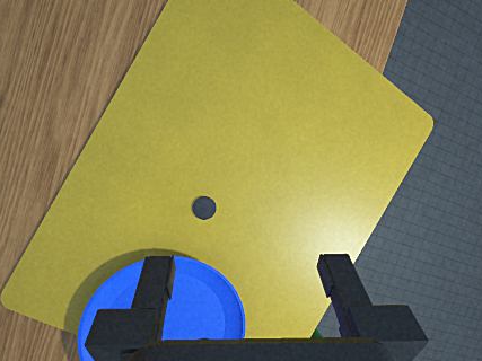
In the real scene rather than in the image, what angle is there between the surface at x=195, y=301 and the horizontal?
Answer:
0°
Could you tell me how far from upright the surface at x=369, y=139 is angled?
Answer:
90°
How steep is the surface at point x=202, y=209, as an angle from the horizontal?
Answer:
0°
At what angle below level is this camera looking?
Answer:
75°
